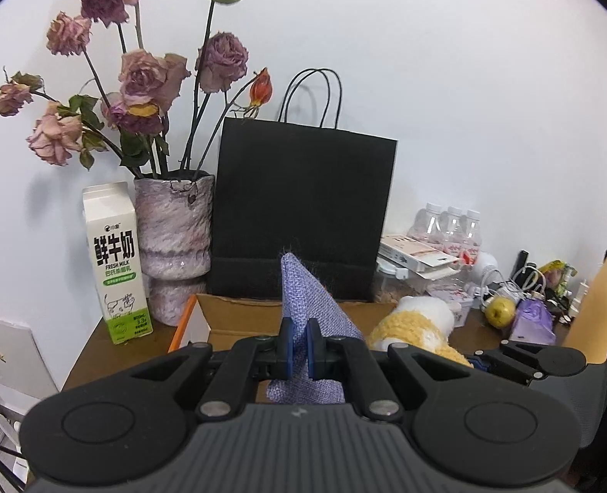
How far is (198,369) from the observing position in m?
0.077

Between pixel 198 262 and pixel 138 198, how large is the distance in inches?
5.10

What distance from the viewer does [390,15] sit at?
40.8cm

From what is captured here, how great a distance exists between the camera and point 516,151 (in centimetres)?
55.6

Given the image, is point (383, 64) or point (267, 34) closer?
point (267, 34)

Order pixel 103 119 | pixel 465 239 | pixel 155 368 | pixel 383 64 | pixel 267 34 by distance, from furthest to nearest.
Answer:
pixel 465 239, pixel 383 64, pixel 267 34, pixel 103 119, pixel 155 368

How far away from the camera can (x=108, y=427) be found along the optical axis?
1.64 inches

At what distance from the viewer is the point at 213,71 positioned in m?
0.256

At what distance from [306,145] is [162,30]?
1.152 ft

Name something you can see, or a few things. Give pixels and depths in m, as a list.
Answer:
- brown worktop (121, 352): 0.341 m
- open cardboard box (240, 310): 0.420 m
- green apple (500, 311): 0.494 m
- lilac woven cloth (310, 306): 0.162 m
- vase (173, 244): 0.367 m
- black paper bag (302, 213): 0.408 m

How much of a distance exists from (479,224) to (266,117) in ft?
1.778

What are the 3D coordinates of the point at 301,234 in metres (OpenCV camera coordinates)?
(-0.003, -0.018, 0.417)

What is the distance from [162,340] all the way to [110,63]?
1.637 feet

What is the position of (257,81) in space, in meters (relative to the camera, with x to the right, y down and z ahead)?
(-0.044, -0.161, 0.243)

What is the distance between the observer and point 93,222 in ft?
0.957

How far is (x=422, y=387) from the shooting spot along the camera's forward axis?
0.211ft

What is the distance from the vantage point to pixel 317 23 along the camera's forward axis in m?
0.401

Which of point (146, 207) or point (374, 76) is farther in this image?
point (374, 76)
